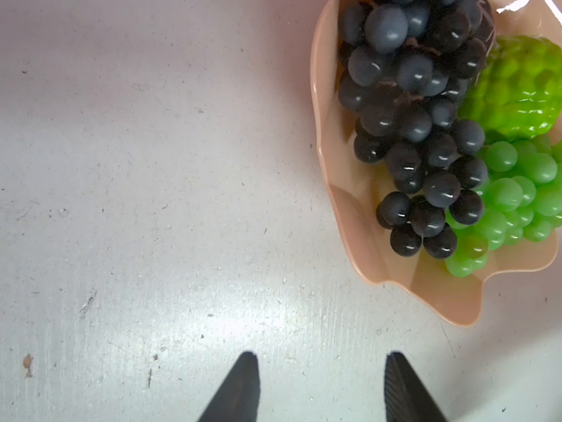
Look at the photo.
In the end effector frame, the vertical misalignment between the approach axis and the bumpy lime-green ball is 4.1 centimetres up.
The remaining forward travel before the fingers are even with the bumpy lime-green ball is 14.8 centimetres.
Aligning the TCP with the peach-pink fruit bowl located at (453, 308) requires a shift to the right.
With respect to the fingers, the bumpy lime-green ball is located on the right.
Along the tool axis, the peach-pink fruit bowl sits beyond the tool tip by 9.8 centimetres.
